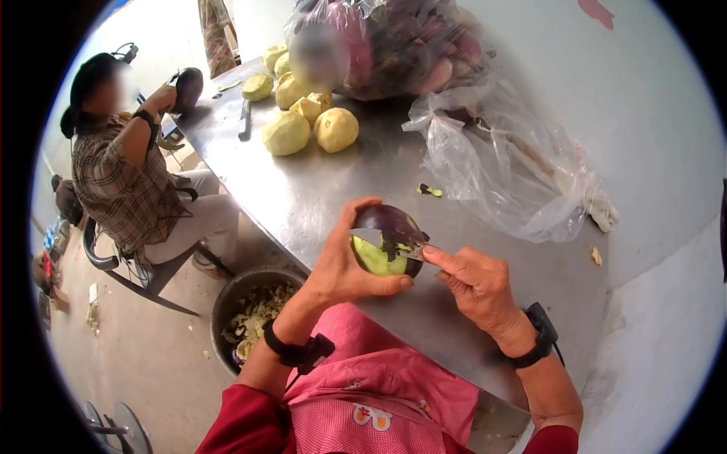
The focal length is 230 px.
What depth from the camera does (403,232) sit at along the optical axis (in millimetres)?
244

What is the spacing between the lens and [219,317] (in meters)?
0.81

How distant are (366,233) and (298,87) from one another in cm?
46.0

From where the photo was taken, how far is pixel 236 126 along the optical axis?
456 mm

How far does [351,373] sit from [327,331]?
0.10m

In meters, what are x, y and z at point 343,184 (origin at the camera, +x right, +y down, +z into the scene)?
(-0.072, -0.080, 0.390)

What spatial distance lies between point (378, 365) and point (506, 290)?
335mm

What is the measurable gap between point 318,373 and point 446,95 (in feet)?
2.02

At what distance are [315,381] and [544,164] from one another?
731mm

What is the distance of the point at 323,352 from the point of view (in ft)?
0.99

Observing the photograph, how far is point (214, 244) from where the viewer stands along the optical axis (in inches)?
31.03

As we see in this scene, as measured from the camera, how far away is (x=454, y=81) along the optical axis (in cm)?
43.4

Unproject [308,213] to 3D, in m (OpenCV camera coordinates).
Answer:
(-0.120, -0.028, 0.352)

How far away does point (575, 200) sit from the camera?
1.276ft

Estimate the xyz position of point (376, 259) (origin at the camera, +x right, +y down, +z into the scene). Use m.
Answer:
(-0.009, 0.029, 0.242)

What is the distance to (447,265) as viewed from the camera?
0.23 m

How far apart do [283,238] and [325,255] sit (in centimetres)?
11.5

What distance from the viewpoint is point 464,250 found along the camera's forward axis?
0.26 metres
